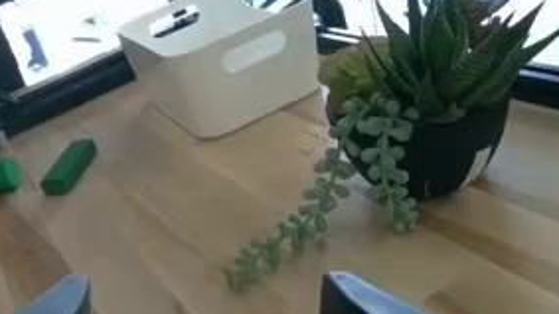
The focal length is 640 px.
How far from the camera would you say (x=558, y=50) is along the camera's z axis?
2657 mm

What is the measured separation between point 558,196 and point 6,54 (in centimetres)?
79.2

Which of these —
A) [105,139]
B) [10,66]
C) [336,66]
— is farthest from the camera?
[10,66]

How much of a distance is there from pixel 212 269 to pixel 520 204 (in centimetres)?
17.9

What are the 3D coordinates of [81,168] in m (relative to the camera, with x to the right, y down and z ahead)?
(-0.180, 0.010, 0.563)

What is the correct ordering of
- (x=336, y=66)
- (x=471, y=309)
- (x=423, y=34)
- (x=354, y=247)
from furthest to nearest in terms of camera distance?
(x=336, y=66), (x=354, y=247), (x=423, y=34), (x=471, y=309)

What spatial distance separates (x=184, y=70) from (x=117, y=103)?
20.9 cm

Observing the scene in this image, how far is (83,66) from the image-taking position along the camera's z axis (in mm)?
802

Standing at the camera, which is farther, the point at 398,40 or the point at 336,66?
the point at 336,66

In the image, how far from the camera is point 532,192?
39.6 centimetres

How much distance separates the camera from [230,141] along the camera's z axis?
550 millimetres

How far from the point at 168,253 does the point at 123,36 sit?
285mm

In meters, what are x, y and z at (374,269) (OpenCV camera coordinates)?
(0.050, 0.062, 0.363)

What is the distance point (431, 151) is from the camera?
37.7 centimetres

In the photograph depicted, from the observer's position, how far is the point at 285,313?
0.346 metres

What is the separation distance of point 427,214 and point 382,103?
7.3cm

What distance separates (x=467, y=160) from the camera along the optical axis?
38.9 cm

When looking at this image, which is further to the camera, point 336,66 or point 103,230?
point 103,230

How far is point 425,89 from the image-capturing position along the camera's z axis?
1.169 feet

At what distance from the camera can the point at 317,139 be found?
517 millimetres

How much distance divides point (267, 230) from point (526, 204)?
148 millimetres

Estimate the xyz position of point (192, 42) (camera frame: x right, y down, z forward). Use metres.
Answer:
(-0.098, -0.127, 0.713)

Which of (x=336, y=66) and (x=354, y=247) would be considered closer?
(x=354, y=247)
